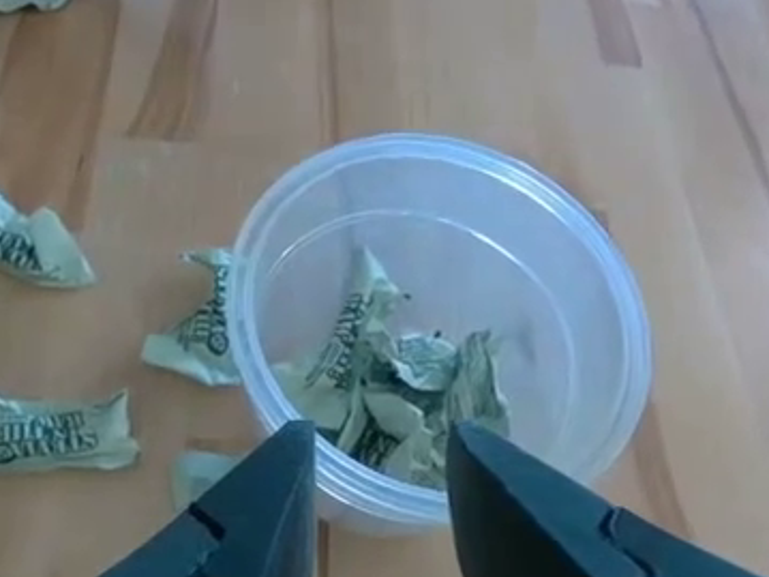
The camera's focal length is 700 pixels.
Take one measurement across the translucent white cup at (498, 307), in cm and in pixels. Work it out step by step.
Real size ≈ 10.5 cm
Edge pixels: (234, 265), (648, 331)
Size in the image = √((648 - 234)² + (331 - 265)²) = 419 px
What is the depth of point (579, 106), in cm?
33.7
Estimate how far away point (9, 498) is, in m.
0.213
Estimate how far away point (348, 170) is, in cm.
18.8
